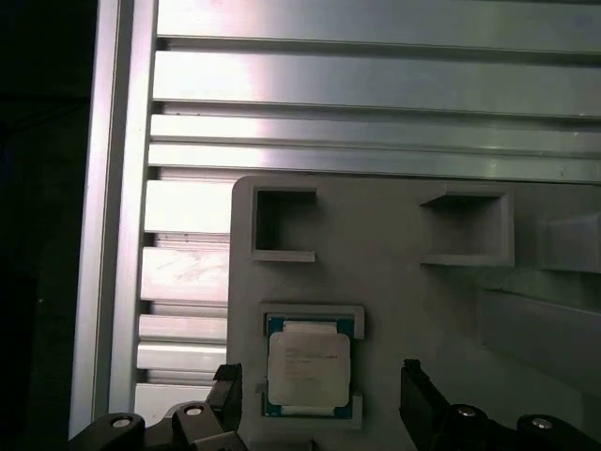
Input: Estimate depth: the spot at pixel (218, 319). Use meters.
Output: 0.219
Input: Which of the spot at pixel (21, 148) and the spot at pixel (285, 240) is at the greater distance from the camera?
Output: spot at pixel (21, 148)
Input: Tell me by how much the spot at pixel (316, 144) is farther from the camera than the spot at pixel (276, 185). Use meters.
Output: 0.045
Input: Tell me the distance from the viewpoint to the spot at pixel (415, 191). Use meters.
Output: 0.214
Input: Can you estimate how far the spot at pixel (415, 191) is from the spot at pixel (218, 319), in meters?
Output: 0.137
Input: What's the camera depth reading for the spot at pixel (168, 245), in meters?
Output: 0.223
